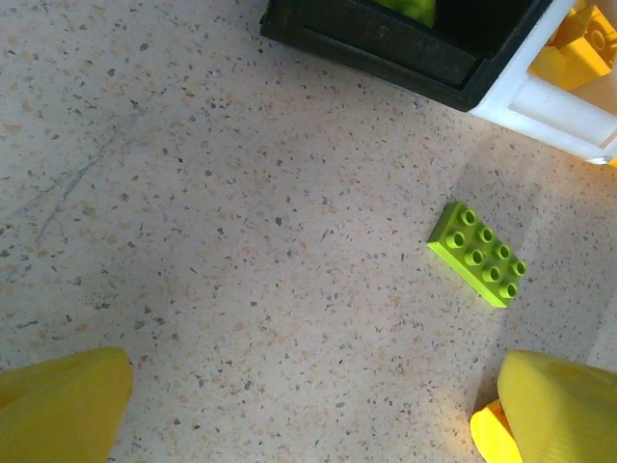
Q: I'm wondering whether the lime green lego at (461,240) is less wide than 0.05 m. Write 1 for yes and 0 for no.
A: 1
Q: If you measured the lime green lego at (461,240) with a tape, what would you get along its longest side?
A: around 0.063 m
